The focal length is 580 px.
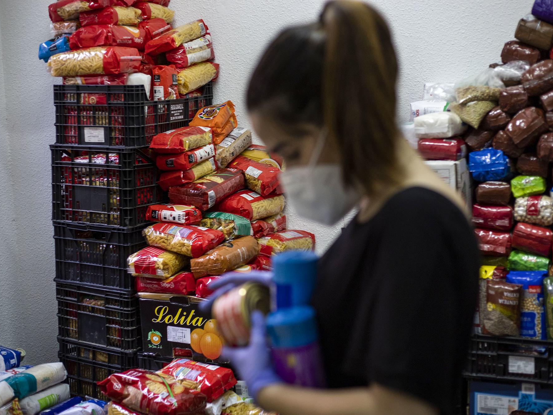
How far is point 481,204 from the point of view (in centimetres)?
256

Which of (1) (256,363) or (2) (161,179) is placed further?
(2) (161,179)

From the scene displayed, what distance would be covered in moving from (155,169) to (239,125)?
0.67 meters

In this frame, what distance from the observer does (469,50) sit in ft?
9.59

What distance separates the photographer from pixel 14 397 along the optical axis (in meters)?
2.70

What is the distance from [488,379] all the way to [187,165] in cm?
173

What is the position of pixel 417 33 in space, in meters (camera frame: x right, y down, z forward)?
(0.74, -0.91, 3.03)

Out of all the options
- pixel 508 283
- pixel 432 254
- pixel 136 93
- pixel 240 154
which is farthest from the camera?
pixel 240 154

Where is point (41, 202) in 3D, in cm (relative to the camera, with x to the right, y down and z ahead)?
(-153, -3, 377)

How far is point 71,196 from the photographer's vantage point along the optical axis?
3.05 metres

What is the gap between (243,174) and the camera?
3.25m

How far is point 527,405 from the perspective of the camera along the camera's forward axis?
7.94ft

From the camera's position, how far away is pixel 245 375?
1.06 metres

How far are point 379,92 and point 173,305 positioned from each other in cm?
219

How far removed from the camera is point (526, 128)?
94.0 inches

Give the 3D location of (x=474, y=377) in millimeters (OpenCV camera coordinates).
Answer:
(852, 728, 2474)

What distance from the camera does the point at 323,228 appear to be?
3343mm

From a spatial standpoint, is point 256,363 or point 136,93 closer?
point 256,363

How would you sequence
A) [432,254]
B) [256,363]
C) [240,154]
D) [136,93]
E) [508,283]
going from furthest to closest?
[240,154], [136,93], [508,283], [256,363], [432,254]

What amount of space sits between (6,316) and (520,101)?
340 cm

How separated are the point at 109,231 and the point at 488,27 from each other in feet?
7.11

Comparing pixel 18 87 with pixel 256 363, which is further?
pixel 18 87

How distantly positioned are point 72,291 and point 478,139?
2.21 metres
